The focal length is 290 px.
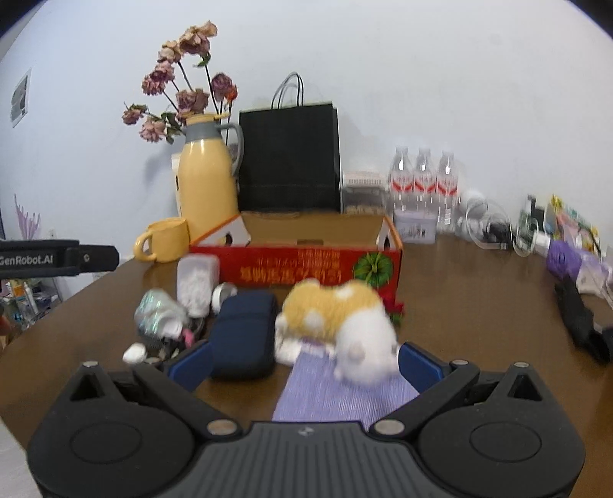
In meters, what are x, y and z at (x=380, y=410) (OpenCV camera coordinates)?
(0.060, 0.111, 0.212)

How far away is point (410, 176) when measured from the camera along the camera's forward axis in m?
0.67

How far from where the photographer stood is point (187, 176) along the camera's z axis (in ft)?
1.88

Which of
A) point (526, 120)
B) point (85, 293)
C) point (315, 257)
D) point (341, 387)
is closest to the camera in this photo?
point (341, 387)

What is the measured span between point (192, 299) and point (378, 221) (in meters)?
0.41

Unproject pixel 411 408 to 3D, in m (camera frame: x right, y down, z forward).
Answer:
(0.027, 0.034, 0.065)

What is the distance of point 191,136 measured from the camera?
0.56m

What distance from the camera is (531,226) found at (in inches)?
23.43

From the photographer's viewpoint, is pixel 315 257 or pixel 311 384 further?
pixel 315 257

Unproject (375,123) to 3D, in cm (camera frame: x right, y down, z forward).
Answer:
(18.5, -41.1, 67.4)

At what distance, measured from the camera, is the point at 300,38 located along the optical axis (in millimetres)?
600

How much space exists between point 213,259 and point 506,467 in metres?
0.37

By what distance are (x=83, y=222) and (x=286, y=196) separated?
110.6 centimetres

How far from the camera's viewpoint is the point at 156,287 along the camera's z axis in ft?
1.50

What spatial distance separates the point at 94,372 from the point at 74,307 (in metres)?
0.48

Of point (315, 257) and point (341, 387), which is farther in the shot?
point (315, 257)

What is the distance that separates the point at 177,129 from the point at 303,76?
37.9 cm

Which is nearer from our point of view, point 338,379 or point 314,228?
point 338,379

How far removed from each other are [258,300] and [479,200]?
62.2 cm

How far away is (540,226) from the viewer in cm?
59.6

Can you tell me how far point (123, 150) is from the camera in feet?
2.84

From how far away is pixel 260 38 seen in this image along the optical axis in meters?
0.62

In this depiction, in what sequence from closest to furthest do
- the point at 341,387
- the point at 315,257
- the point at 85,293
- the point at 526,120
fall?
the point at 341,387, the point at 315,257, the point at 85,293, the point at 526,120
